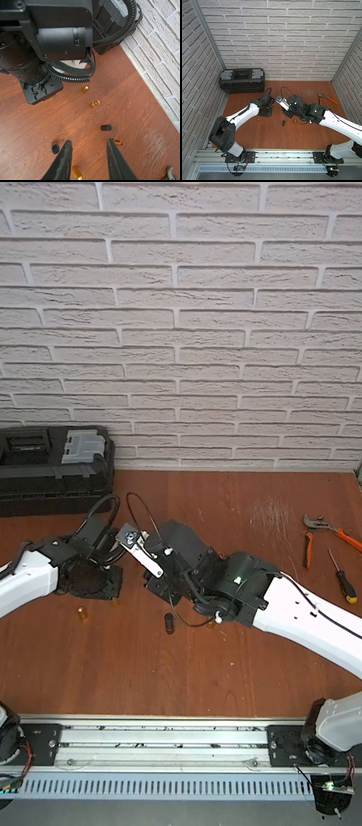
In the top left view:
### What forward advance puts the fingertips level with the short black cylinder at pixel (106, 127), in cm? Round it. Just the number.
20

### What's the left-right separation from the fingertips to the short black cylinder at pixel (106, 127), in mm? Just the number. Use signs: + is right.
+50

